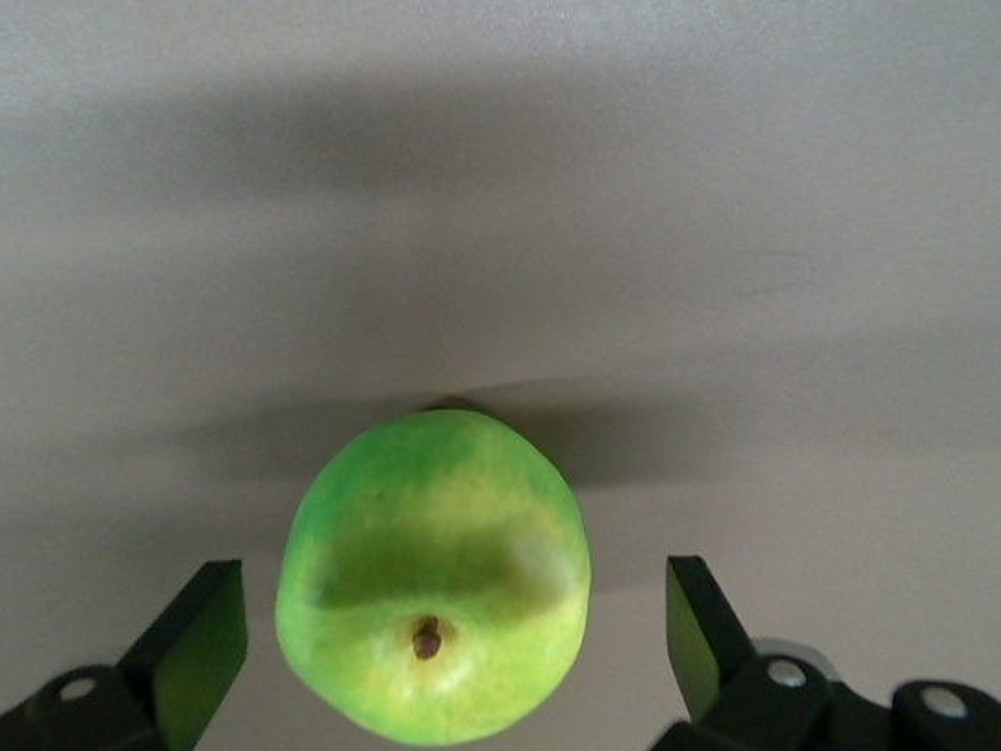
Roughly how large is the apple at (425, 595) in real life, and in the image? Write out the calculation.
Actual size ~ 8.0 cm
Edges: (339, 711), (535, 450)
Apparent size = sqrt((535 - 339)**2 + (711 - 450)**2) = 326 px
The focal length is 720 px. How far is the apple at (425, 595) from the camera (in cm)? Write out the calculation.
Depth = focal length * actual size / apparent size = 720 * 8.0 / 326 = 17.7 cm
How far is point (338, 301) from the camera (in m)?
0.206
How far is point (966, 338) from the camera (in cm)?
20.3
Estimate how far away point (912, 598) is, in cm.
23.6
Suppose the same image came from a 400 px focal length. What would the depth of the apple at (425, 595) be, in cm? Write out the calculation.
Depth = focal length * actual size / apparent size = 400 * 8.0 / 326 = 9.8 cm
